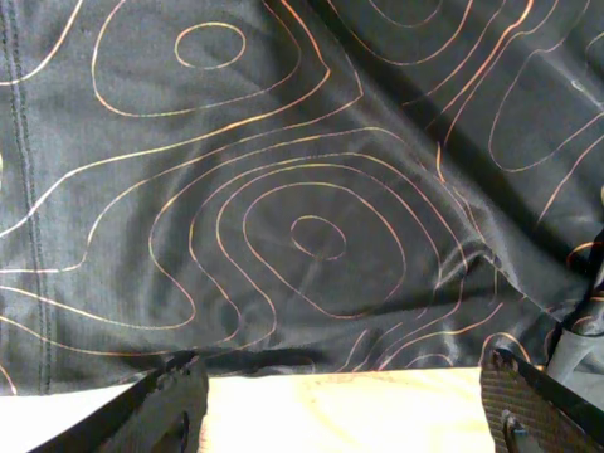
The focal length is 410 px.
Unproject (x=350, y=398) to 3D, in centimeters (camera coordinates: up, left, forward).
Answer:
(-10.9, -3.1, 25.8)

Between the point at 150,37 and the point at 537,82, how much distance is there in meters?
0.159

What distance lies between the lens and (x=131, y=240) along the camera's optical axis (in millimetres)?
193

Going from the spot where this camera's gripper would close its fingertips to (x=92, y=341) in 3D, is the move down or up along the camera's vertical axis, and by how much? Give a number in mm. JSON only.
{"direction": "down", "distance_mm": 25}

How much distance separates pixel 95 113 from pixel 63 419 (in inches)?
7.07

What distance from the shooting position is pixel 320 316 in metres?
0.224

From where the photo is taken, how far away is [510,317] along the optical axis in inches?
9.31

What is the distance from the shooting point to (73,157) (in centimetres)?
17.3

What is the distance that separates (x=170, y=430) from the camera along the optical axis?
0.265ft

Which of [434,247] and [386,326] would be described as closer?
[434,247]

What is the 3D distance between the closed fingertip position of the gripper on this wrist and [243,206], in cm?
10.9

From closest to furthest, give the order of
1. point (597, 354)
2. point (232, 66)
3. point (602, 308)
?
1. point (232, 66)
2. point (602, 308)
3. point (597, 354)

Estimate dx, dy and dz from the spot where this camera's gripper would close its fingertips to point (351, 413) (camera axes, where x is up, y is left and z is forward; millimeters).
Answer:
(-89, -24, 171)

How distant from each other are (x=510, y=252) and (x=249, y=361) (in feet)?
0.516

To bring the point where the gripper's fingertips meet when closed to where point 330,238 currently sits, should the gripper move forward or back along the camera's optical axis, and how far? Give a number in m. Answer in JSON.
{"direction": "forward", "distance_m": 0.106}

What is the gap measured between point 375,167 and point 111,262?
0.129m

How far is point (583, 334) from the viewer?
0.233m

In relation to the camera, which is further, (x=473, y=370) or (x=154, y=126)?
(x=473, y=370)

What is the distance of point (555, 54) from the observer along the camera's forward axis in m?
0.164

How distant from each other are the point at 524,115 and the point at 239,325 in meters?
0.175

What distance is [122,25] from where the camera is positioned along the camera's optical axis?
0.497ft

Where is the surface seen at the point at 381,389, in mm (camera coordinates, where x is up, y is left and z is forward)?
(-104, -51, 257)

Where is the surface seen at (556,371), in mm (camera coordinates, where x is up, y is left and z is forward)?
(-97, -170, 255)

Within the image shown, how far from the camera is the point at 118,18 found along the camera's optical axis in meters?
0.150

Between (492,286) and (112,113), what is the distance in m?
0.206

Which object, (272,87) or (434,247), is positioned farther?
(434,247)

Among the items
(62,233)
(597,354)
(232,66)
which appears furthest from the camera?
(597,354)
